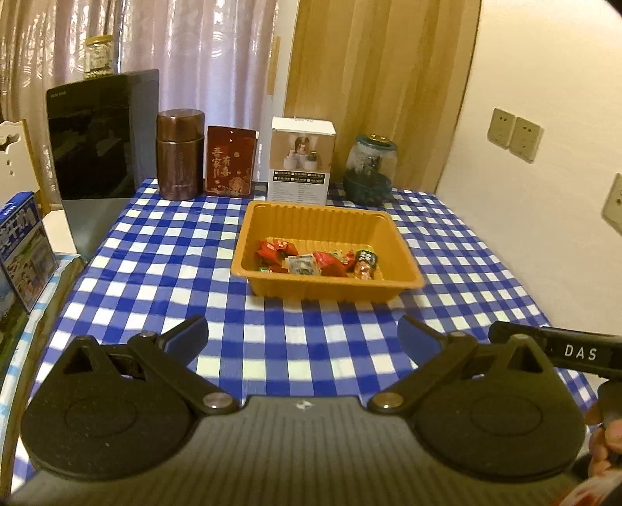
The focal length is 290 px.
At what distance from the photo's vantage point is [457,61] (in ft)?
2.019

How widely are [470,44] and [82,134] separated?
1166 millimetres

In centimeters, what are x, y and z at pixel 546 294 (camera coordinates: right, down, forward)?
(52.0, 10.5, 45.1)

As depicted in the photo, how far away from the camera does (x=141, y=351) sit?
77 millimetres

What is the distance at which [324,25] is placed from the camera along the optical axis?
538mm

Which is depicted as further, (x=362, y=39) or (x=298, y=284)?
(x=362, y=39)

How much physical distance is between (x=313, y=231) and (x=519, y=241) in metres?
0.486

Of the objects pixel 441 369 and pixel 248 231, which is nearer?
pixel 441 369

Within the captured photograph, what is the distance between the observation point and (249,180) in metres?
0.645

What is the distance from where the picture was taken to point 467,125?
69.6cm

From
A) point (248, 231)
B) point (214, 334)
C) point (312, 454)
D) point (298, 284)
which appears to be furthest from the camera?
point (248, 231)

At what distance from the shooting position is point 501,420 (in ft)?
0.143

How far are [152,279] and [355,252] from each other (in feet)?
1.214

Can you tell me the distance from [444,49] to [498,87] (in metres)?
0.183

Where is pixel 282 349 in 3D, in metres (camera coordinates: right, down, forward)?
(-0.027, 0.134, 0.356)

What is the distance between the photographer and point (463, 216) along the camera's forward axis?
74.5 cm

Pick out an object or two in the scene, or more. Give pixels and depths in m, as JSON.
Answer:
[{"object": "orange tray", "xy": [397, 238], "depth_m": 0.493}, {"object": "snacks", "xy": [320, 260], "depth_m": 0.460}]

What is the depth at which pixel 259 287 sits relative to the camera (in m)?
0.410
